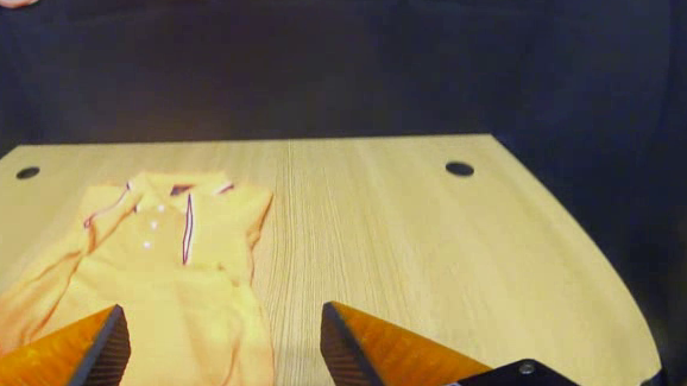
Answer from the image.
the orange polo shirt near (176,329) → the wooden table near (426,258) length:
11.1 inches
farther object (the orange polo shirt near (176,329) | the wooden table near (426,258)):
the wooden table
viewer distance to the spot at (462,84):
27.1 inches
